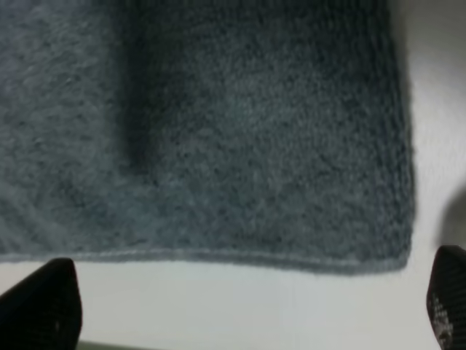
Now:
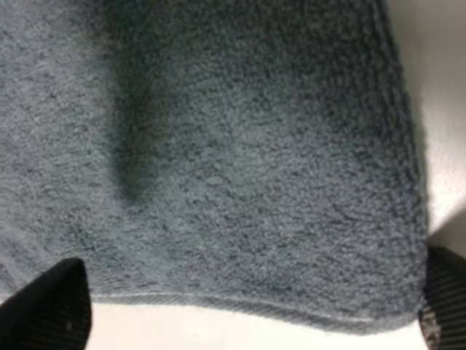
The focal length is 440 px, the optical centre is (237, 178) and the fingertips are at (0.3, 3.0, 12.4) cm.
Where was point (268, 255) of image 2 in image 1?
[257, 208]
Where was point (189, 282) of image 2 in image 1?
[179, 238]
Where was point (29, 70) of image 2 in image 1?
[24, 17]
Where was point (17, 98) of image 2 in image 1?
[10, 47]
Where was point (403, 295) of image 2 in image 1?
[387, 241]
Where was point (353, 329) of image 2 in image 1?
[342, 271]
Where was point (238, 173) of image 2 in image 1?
[229, 125]
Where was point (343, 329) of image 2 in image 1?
[332, 271]
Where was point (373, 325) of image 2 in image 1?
[360, 268]
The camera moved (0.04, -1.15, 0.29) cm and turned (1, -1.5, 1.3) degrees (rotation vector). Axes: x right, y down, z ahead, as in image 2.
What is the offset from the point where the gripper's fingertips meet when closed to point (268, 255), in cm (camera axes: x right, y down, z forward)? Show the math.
In image 1: (257, 208)
Lens distortion: small
With the camera's turn undone = (257, 208) rotated by (-1, 1.5, -1.3) degrees = (269, 215)
Parallax in y = 215 - 255 = -40 px
Pixels from centre = 215 - 178 = 37 px
Depth = (focal length * move down - pixels from centre * move ahead) / parallax = (440 * (-1.15) - 37 * 0.29) / (-40) = (-506 - 10.73) / (-40) = -516.73 / (-40) = 12.9 cm
Right of the camera = (x - centre x) * depth / focal length = (268 - 237) * 12.9 / 440 = 0.9 cm
Down from the camera = (y - centre y) * depth / focal length = (255 - 178) * 12.9 / 440 = 2.3 cm
From the fingertips = (right, down, depth) - fingertips = (0.9, 2.3, 12.9) - (0.3, 3.0, 12.4) = (0.6, -0.7, 0.5) cm
Between the fingers? maybe
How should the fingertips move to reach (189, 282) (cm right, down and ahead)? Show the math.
In image 1: (179, 238)
Lens distortion: small
With the camera's turn undone = (179, 238) rotated by (-1, 1.5, -1.3) degrees = (192, 247)
Parallax in y = 247 - 282 = -35 px
Pixels from centre = 247 - 178 = 69 px
Depth = (focal length * move down - pixels from centre * move ahead) / parallax = (440 * (-1.15) - 69 * 0.29) / (-35) = (-506 - 20.01) / (-35) = -526.01 / (-35) = 15.0 cm
Right of the camera = (x - centre x) * depth / focal length = (189 - 237) * 15.0 / 440 = -1.6 cm
Down from the camera = (y - centre y) * depth / focal length = (282 - 178) * 15.0 / 440 = 3.5 cm
From the fingertips = (right, down, depth) - fingertips = (-1.6, 3.5, 15.0) - (0.3, 3.0, 12.4) = (-1.9, 0.5, 2.6) cm
Between the fingers? no
